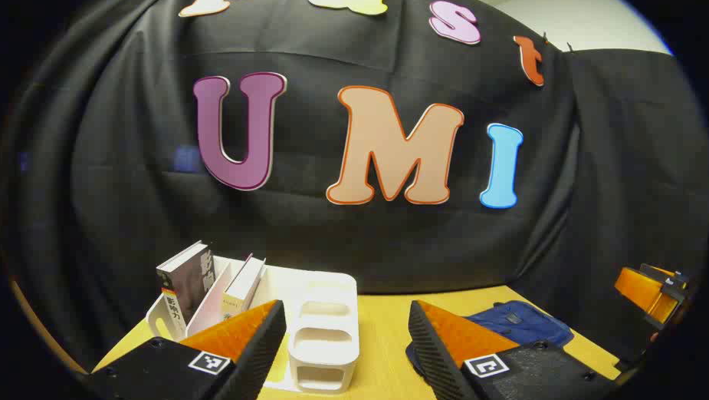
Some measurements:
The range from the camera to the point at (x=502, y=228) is 68 cm.
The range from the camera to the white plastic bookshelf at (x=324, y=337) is 33 cm.
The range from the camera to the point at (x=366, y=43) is 47 cm.
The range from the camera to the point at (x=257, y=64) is 45 cm.
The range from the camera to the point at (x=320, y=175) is 55 cm.
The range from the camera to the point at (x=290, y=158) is 53 cm.
